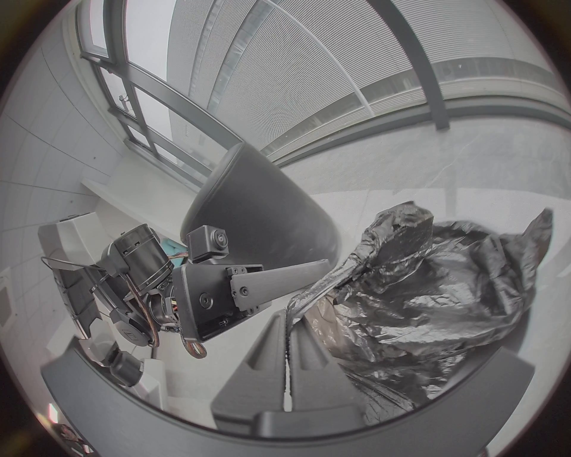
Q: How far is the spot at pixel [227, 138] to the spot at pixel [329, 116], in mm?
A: ~871 mm
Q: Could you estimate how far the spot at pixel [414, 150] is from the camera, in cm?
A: The depth is 42 cm.
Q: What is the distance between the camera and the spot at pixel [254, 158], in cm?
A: Approximately 29 cm.
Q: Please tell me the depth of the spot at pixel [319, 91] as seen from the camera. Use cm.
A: I'd estimate 59 cm.
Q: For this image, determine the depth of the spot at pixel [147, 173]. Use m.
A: The depth is 2.61 m.
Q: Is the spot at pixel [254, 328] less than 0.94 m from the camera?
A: Yes.
